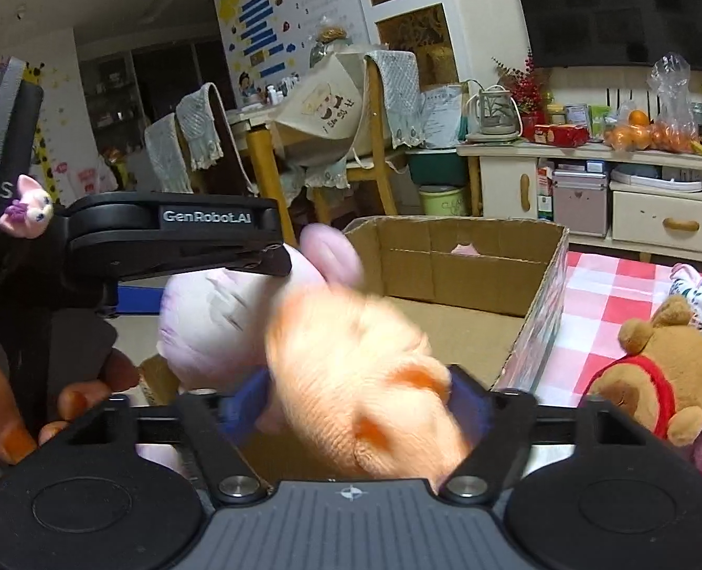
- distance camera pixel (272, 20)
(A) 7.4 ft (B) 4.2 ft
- A
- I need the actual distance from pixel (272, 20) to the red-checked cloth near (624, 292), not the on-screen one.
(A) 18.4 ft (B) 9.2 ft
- B
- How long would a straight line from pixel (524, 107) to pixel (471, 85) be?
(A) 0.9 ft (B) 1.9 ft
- A
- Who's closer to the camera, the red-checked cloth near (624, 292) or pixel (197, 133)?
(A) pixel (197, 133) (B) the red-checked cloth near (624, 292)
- B
